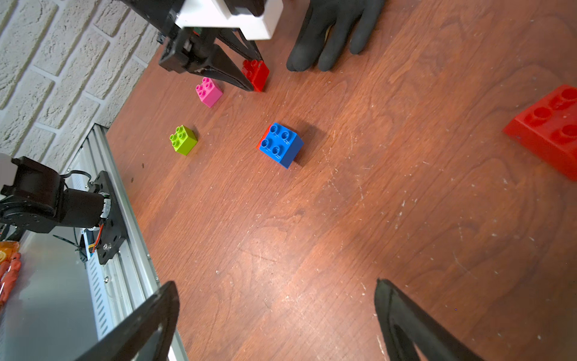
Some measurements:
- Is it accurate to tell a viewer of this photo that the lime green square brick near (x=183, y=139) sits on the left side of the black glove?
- yes
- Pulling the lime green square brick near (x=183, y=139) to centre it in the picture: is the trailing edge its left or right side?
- left
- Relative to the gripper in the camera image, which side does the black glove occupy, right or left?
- right
